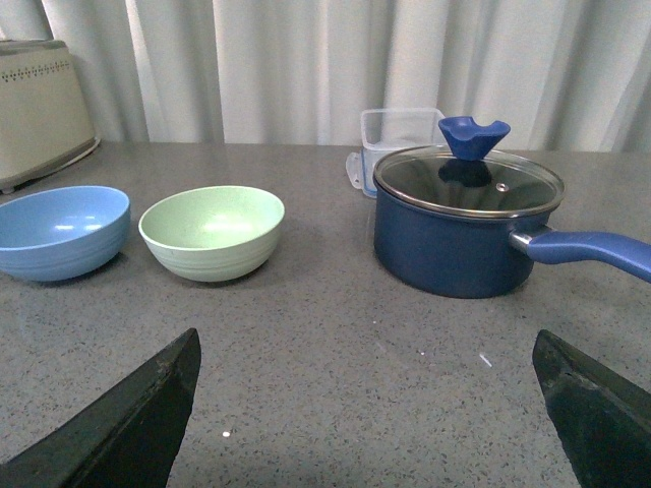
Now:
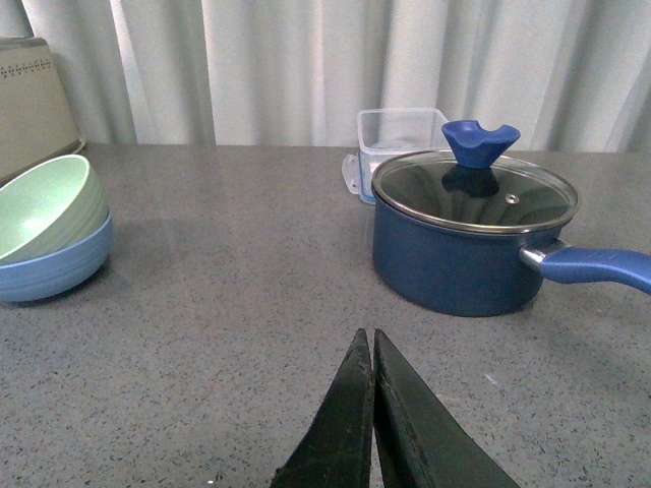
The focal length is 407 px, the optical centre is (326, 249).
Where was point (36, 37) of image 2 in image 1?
[55, 39]
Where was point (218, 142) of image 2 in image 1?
[227, 141]
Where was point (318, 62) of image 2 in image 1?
[324, 64]
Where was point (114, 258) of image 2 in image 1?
[131, 244]
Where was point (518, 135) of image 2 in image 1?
[508, 130]
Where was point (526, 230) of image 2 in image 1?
[514, 215]
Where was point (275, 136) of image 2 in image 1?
[281, 135]
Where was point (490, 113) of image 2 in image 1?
[489, 113]
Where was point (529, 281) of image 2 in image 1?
[519, 264]
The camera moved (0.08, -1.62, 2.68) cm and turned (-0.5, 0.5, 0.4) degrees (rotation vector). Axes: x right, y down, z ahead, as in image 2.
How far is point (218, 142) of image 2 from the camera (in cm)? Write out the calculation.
Same point in image 1: (227, 141)
Lens distortion: small
With the camera's turn undone = (227, 141) rotated by (0.5, -0.5, -0.4) degrees = (222, 138)
Parallax in x = 222 - 218 = 4 px, too small to triangulate
Depth by eye: about 76.4 cm
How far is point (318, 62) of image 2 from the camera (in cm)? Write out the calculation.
Same point in image 1: (324, 64)
Lens distortion: small
With the camera's turn undone = (324, 64) rotated by (0.5, -0.5, -0.4) degrees = (319, 60)
Parallax in y = 60 - 62 = -2 px, too small to triangulate
Depth by eye: about 67.1 cm
